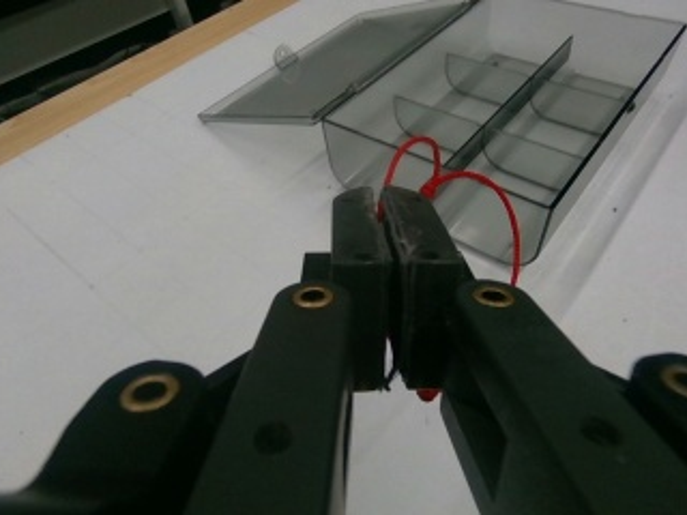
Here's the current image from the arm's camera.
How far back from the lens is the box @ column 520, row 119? The box @ column 520, row 119 sits about 11.2 inches away.
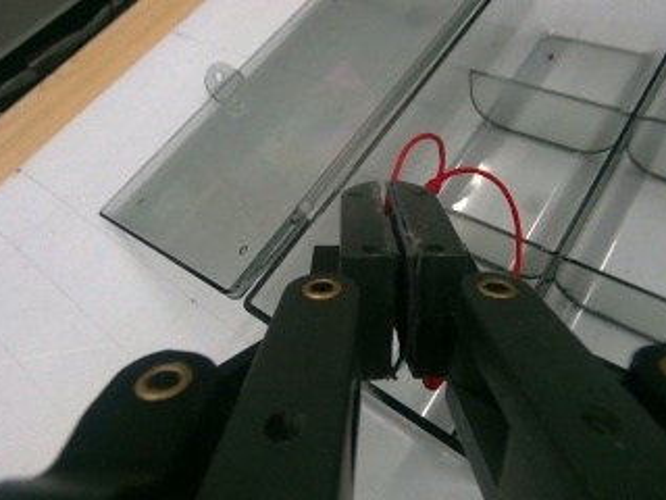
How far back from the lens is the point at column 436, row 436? The point at column 436, row 436 sits about 5.0 inches away.
